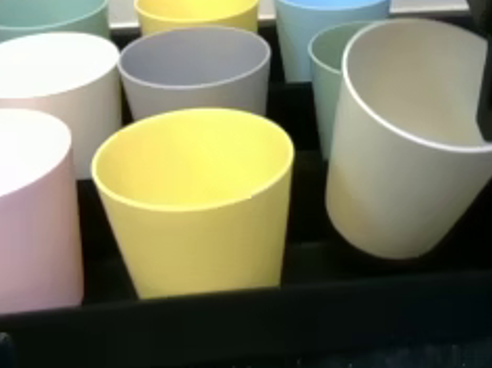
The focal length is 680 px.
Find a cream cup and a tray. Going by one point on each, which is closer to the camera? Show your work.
Cream cup: pixel (413, 143), depth ~ 24.1 cm
Tray: pixel (277, 320), depth ~ 26.9 cm
Compare the depths: 24.1 < 26.9
Answer: cream cup
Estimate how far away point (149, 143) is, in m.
0.29
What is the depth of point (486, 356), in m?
0.29
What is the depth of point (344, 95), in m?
0.26
